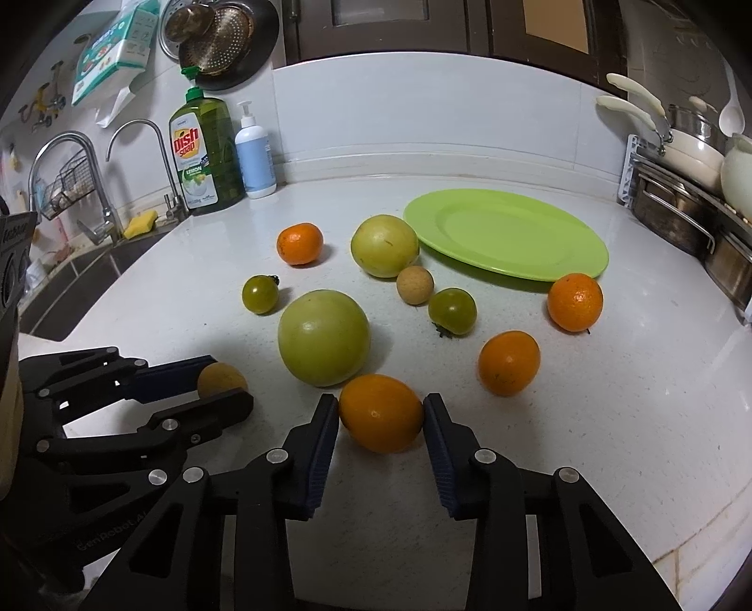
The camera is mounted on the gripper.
Which side should I shove the green plate at pixel [502, 232] from, left or right, so it slides out of the frame across the closer side edge?
Left
If this photo were cropped to just its right half, would most of the green plate at pixel [502, 232] survive the crop?
Yes
